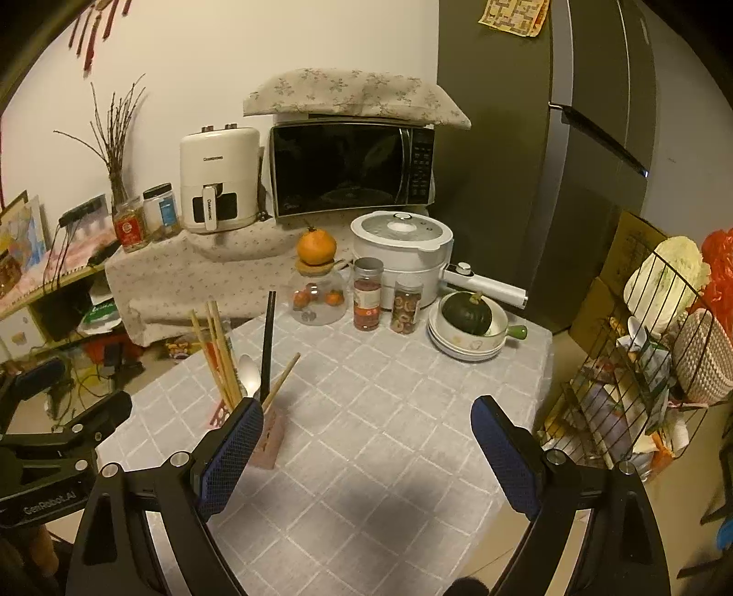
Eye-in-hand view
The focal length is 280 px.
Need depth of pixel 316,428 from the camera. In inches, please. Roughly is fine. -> 17 inches
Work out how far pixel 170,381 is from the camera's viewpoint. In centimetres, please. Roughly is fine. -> 46 centimetres
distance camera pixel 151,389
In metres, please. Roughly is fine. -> 0.44 metres
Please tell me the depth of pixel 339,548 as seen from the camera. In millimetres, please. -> 273 millimetres
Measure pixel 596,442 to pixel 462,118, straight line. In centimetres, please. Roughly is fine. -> 84 centimetres
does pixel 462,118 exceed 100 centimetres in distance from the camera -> No
